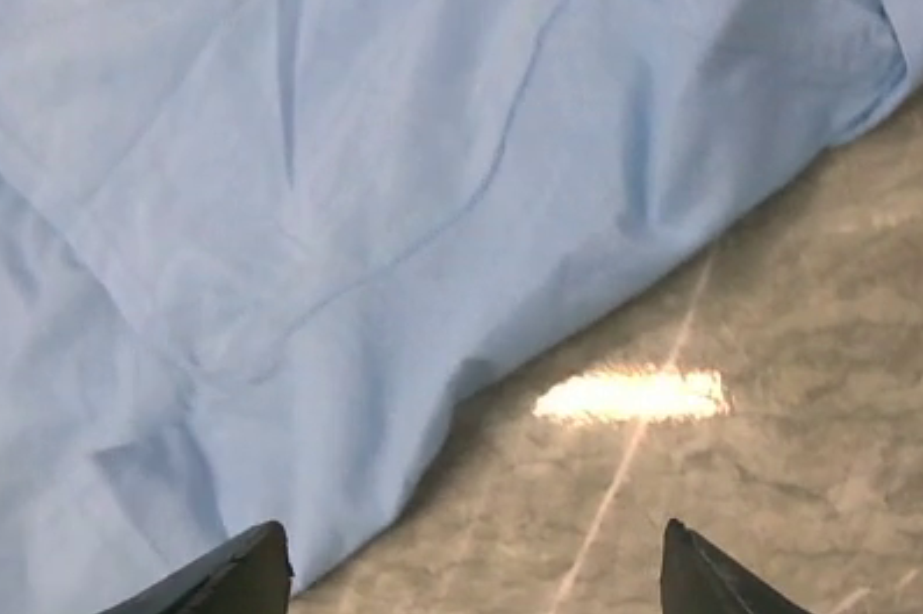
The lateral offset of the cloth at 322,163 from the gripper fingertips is 66 mm to the left.
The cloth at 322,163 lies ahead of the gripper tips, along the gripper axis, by 222 mm.
